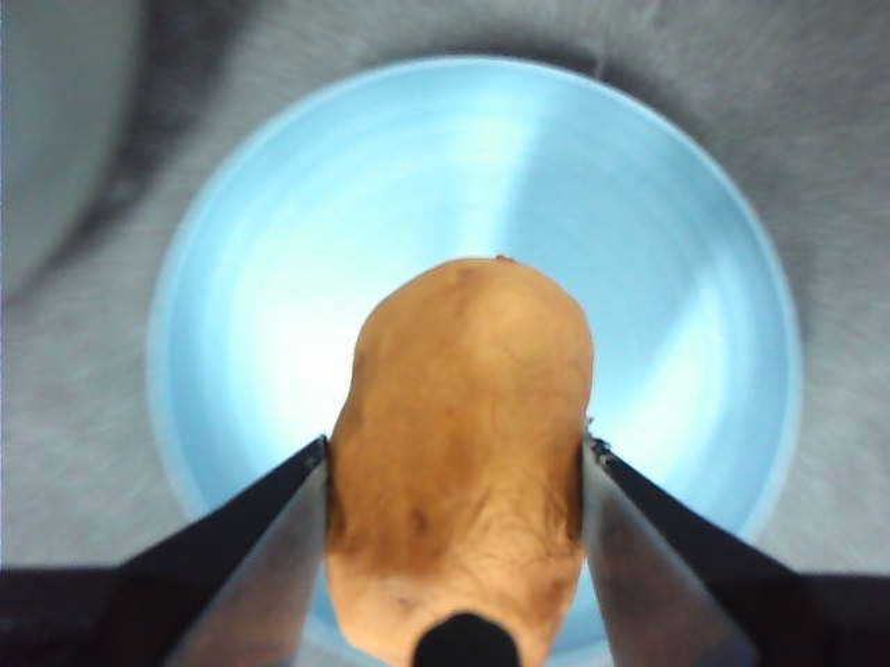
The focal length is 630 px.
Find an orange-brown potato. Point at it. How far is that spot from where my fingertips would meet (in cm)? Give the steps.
Where the fingertips would meet: pixel (455, 452), depth ≈ 13.4 cm
Orange-brown potato: pixel (455, 499), depth ≈ 10.5 cm
Forward = object depth - fingertip depth = 10.5 - 13.4 = -2.9 cm
Right of the fingertips ≈ 0.0 cm
Down from the fingertips ≈ 0.2 cm
Total distance = sqrt(forward^2 + right^2 + down^2) = sqrt((-2.9)^2 + 0.0^2 + 0.2^2) = 2.9 cm
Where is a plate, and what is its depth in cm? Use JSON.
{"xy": [415, 166], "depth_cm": 20.2}
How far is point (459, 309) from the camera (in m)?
0.12
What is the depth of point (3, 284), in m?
0.19
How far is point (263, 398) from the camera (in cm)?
22.3
